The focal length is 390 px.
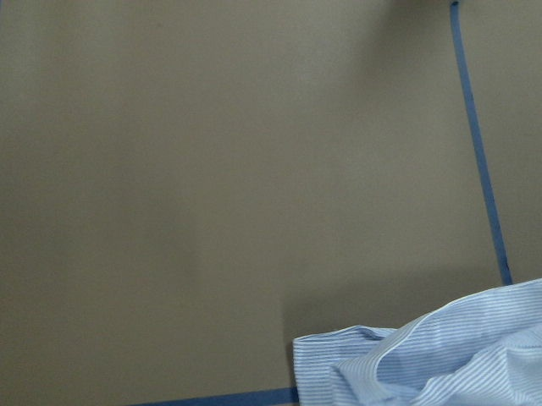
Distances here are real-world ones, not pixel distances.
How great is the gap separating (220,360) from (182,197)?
0.379 feet

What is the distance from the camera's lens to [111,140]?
28.7 centimetres

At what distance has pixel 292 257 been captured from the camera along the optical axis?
29.3cm

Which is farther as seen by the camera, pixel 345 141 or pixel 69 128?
pixel 345 141

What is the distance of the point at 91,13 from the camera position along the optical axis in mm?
308

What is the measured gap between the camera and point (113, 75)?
29.9 cm

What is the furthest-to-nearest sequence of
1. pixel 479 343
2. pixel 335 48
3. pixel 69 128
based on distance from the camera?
pixel 335 48 → pixel 479 343 → pixel 69 128

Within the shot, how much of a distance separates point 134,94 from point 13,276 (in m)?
0.151

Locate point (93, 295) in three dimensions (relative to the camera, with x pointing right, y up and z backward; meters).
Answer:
(-0.116, -0.059, -0.258)

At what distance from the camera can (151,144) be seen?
0.292 metres

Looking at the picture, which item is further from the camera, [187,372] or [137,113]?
[137,113]

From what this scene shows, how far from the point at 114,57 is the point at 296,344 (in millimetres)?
255

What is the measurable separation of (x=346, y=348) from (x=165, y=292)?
134mm

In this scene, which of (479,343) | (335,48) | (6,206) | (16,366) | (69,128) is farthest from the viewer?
(335,48)

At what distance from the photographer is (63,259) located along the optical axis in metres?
0.260

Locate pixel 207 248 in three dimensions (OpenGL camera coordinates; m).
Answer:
(-0.046, -0.030, -0.279)

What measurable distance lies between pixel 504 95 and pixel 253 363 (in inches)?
13.14

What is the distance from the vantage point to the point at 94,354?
250mm

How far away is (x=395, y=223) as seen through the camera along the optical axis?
12.47 inches

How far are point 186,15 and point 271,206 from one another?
17.5cm

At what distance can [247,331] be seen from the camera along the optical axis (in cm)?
27.3

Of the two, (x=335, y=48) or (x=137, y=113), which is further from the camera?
(x=335, y=48)

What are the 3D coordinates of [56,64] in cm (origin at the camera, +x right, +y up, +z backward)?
(-16.0, 10.5, -29.2)
